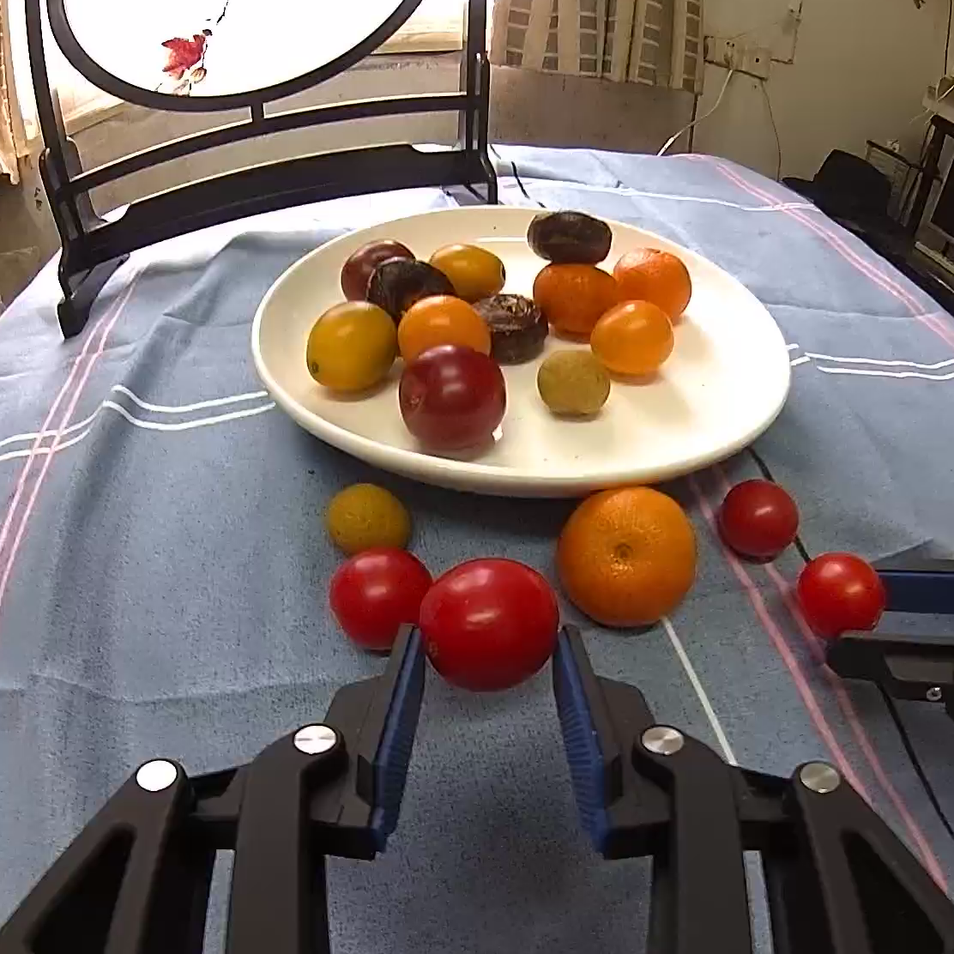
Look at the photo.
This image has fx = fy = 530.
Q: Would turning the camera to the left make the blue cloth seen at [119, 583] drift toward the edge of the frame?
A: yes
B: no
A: B
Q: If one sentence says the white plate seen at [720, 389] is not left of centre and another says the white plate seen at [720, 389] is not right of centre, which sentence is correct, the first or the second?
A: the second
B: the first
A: B
